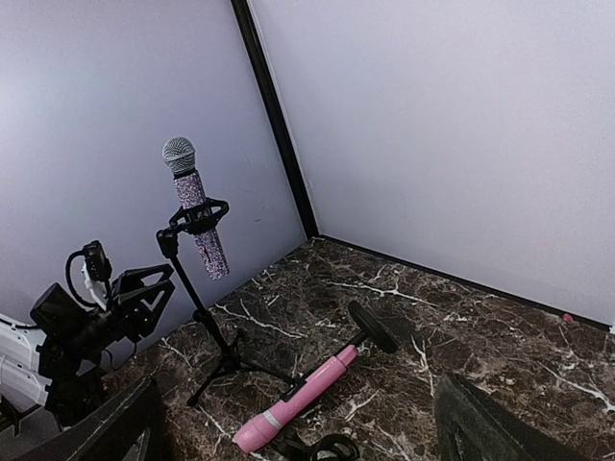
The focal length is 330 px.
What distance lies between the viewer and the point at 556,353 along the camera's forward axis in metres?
0.387

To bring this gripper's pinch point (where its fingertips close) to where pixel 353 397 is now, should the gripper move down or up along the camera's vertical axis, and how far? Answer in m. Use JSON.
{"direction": "down", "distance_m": 0.207}

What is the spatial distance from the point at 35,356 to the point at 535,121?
2.765 feet

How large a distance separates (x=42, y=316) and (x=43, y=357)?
7.6 cm

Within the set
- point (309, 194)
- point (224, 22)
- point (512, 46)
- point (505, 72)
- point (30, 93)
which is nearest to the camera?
point (512, 46)

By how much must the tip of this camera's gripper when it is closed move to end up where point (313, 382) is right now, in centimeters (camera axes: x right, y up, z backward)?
(2.2, -17.3, -36.1)

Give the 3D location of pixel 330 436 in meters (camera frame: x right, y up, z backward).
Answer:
(0.025, -0.162, -0.226)

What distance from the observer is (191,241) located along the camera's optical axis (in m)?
0.794

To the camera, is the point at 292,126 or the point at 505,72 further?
the point at 292,126

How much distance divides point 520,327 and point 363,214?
453 millimetres

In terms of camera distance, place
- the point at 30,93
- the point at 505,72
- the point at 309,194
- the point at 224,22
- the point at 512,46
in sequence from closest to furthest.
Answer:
the point at 512,46
the point at 505,72
the point at 30,93
the point at 224,22
the point at 309,194

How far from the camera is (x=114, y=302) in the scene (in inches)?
15.89

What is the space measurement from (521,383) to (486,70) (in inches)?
18.62

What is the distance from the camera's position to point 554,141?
0.370 metres

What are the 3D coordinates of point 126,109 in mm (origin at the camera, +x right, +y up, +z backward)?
(-385, 271, -632)

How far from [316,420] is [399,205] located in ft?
1.519

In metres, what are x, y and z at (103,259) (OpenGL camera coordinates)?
(-0.270, -0.039, -0.400)

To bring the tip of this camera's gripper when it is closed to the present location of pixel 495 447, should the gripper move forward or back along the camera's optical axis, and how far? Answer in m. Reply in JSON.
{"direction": "back", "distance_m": 0.035}

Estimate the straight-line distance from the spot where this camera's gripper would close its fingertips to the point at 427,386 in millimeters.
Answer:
440

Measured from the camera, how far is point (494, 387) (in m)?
0.393

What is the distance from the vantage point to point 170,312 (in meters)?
0.777

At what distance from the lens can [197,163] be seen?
766 mm

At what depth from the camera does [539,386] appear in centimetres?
35.9

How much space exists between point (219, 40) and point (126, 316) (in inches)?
26.83

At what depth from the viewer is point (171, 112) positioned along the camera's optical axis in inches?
27.46

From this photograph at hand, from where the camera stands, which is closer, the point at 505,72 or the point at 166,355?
the point at 505,72
